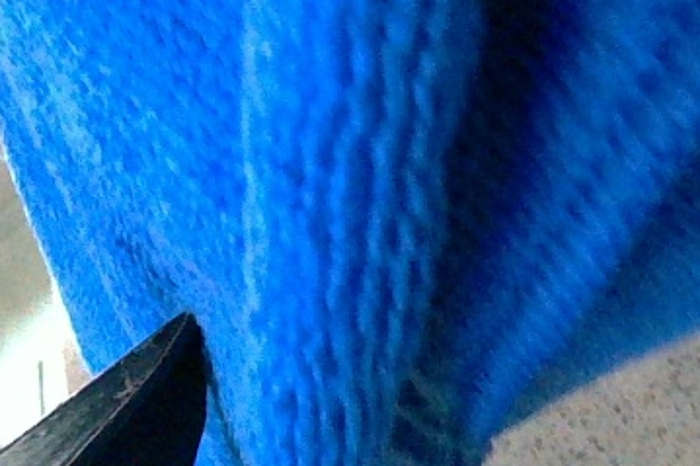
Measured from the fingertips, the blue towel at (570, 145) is 2 inches away.
